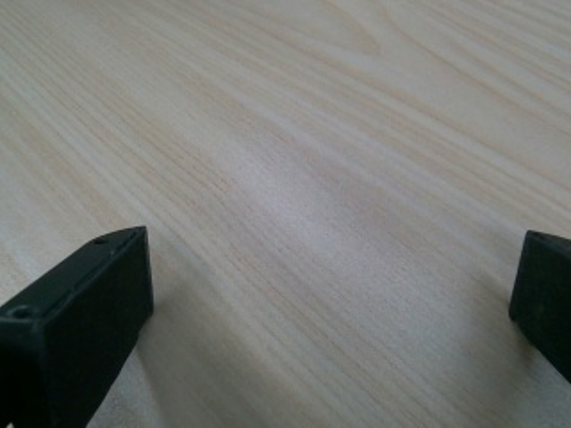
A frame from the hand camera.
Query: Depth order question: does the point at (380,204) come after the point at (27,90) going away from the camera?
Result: no
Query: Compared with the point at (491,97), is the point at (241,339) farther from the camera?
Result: no
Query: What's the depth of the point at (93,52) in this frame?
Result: 5.6 inches
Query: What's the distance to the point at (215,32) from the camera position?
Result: 5.7 inches
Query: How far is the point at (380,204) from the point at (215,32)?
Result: 3.6 inches
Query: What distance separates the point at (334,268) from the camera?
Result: 4.1 inches
